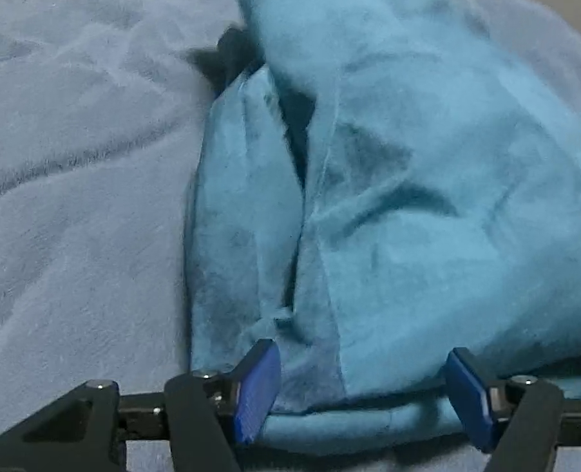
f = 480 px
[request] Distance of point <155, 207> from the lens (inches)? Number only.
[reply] 10.6
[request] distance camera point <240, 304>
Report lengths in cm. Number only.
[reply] 16.3
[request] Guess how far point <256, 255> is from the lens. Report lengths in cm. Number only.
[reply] 16.8
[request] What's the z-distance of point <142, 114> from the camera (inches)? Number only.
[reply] 12.8
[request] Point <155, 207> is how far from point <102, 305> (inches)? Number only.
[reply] 2.9
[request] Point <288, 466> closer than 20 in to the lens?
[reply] Yes.
